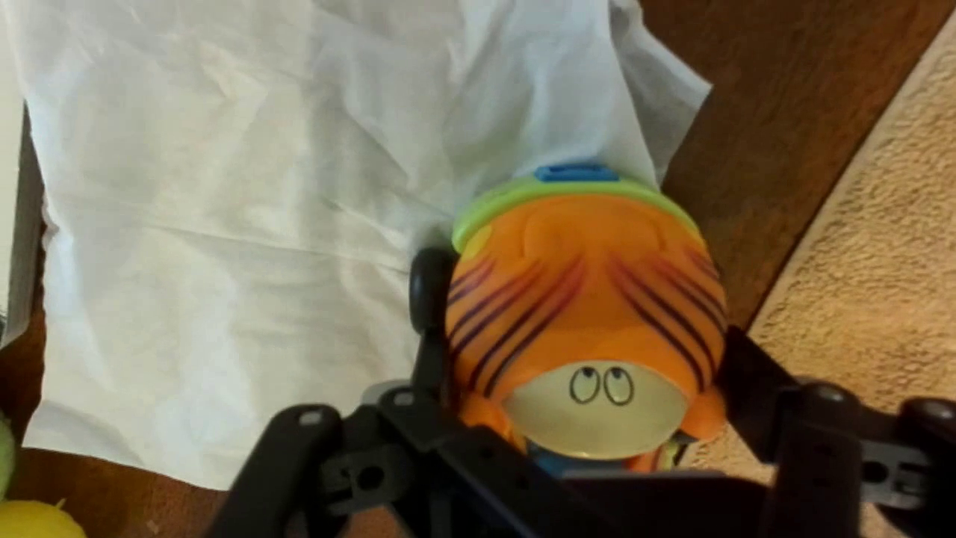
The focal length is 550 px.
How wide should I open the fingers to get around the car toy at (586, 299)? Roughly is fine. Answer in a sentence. The car toy at (586, 299) is roughly 7 cm across.
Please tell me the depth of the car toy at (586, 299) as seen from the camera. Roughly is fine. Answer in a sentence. The camera depth at the car toy at (586, 299) is 13 cm.
